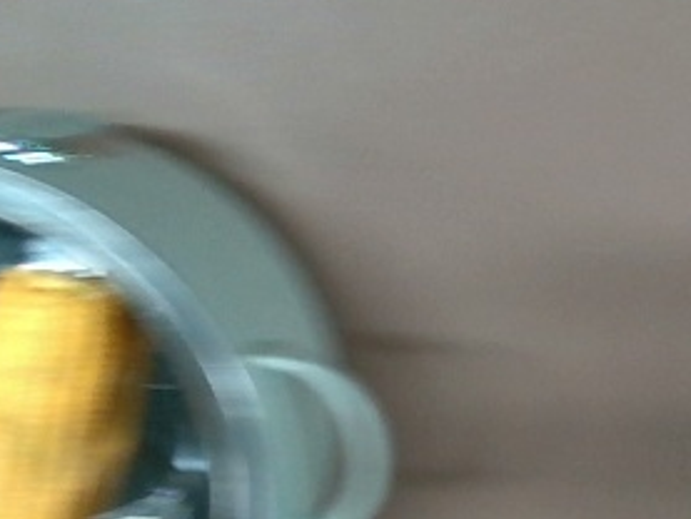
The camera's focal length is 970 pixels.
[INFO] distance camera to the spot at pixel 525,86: 42.1 cm
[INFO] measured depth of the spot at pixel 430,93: 42.9 cm
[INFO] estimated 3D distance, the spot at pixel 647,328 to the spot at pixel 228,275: 18.8 cm
